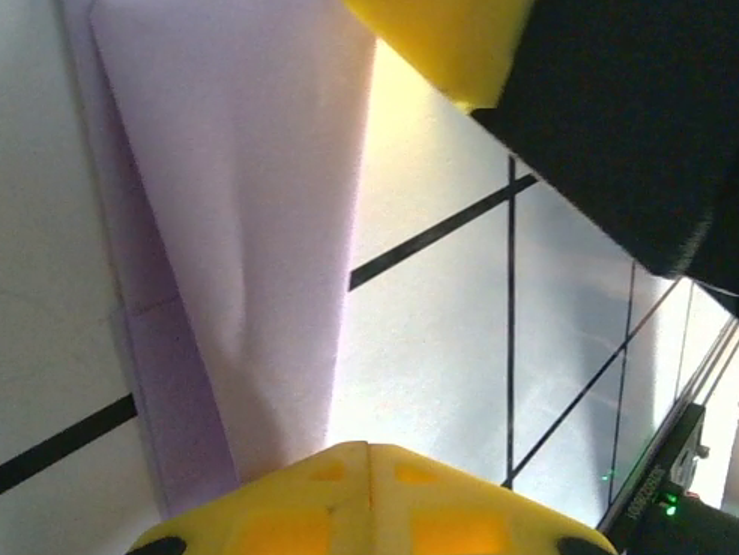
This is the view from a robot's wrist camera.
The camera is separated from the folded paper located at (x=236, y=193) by 9 cm.
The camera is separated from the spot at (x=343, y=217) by 10 cm.
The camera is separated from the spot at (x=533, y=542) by 6 cm.
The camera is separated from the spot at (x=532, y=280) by 18 cm.
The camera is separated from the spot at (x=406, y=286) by 13 cm.
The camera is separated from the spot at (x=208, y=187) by 8 cm.
